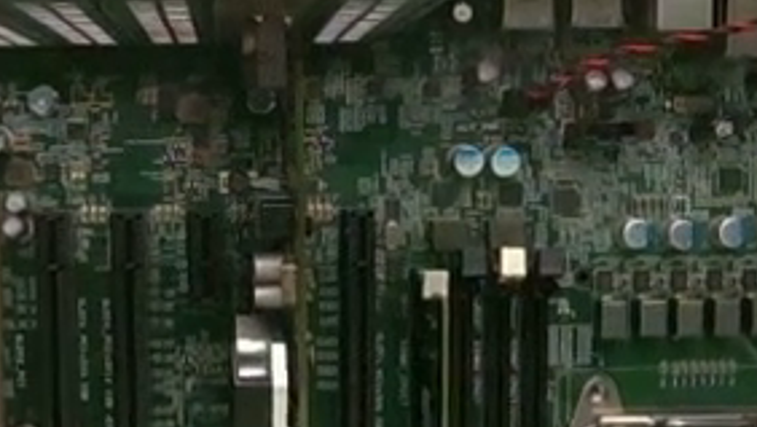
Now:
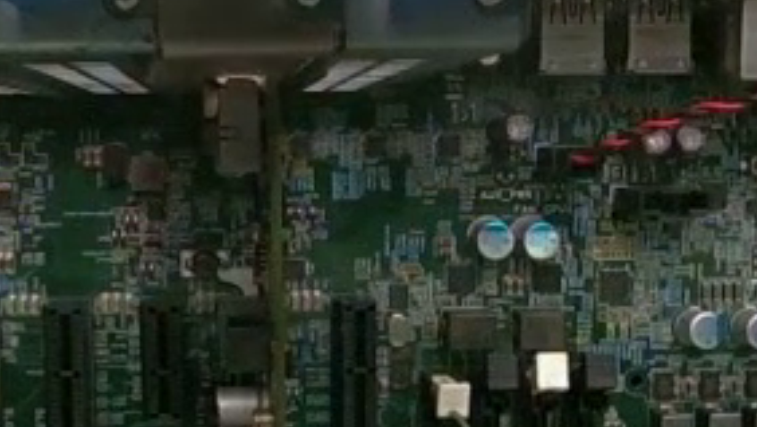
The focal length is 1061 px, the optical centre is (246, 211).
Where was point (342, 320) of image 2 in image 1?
[347, 225]
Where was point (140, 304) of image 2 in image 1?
[187, 213]
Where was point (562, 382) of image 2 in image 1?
[521, 271]
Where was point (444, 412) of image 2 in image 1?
[428, 294]
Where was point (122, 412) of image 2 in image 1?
[171, 301]
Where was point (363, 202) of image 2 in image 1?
[364, 133]
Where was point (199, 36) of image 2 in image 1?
out of view
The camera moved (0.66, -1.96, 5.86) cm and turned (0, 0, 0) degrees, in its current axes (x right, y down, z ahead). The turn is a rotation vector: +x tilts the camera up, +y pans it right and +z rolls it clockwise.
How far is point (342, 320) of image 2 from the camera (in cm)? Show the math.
Match in image 1: (347, 225)
Lens distortion: small
With the camera's turn undone = (347, 225) rotated by (0, 0, 0) degrees = (347, 225)
Disparity in y = 225 - 320 = -95 px
Pixels from centre = 225 - 211 = 14 px
Depth = (focal length * move down - pixels from centre * move ahead) / disparity = (1061 * (-1.96) - 14 * 5.86) / (-95) = (-2079.56 - 82.04) / (-95) = -2161.6 / (-95) = 22.8 cm
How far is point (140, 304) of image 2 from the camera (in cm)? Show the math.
Match in image 1: (187, 213)
Lens distortion: small
With the camera's turn undone = (187, 213) rotated by (0, 0, 0) degrees = (187, 213)
Disparity in y = 213 - 304 = -91 px
Pixels from centre = 213 - 211 = 2 px
Depth = (focal length * move down - pixels from centre * move ahead) / disparity = (1061 * (-1.96) - 2 * 5.86) / (-91) = (-2079.56 - 11.72) / (-91) = -2091.28 / (-91) = 23.0 cm
